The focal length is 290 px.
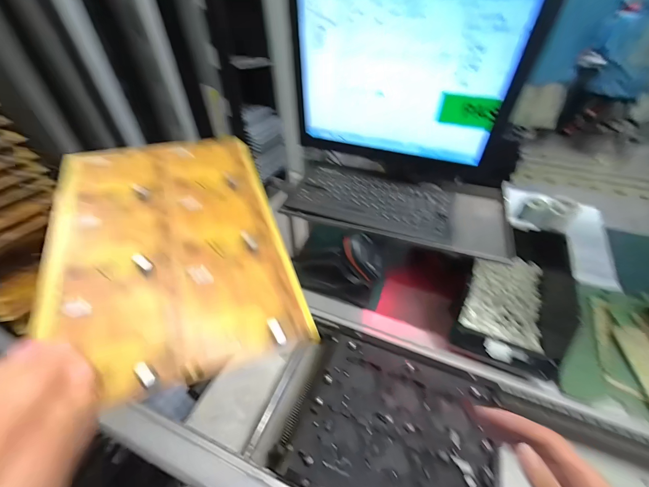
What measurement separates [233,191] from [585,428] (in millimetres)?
584

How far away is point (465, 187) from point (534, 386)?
38.9 centimetres

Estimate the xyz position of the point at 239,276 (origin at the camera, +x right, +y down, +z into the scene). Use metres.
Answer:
(-0.057, 0.022, 0.195)

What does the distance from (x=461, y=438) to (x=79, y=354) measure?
1.510ft

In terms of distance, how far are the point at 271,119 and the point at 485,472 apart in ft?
2.603

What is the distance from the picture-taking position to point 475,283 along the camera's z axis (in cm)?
57.2

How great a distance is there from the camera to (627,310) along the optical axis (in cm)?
47.7

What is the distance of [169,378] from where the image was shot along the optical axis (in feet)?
0.497

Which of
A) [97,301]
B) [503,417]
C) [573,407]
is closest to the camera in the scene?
[97,301]

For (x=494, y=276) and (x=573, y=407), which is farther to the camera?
(x=494, y=276)

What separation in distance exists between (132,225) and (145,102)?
0.671 meters

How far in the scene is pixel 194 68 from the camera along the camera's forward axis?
61.4cm

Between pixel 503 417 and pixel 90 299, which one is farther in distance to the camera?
pixel 503 417

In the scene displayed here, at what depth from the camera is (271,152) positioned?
767 millimetres

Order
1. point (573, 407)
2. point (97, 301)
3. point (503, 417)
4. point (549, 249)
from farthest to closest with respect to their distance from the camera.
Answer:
point (549, 249) > point (573, 407) > point (503, 417) > point (97, 301)

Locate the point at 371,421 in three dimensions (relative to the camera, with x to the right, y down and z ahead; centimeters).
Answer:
(6.9, 26.0, 42.1)

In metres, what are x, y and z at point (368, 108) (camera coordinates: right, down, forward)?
(0.075, -0.228, 0.486)

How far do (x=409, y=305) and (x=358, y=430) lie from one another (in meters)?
0.251

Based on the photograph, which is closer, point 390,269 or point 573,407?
point 573,407

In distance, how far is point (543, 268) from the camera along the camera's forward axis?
1.788ft

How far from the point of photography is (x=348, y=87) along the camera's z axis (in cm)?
47.7

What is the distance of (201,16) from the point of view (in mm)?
545

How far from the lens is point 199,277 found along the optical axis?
189 mm
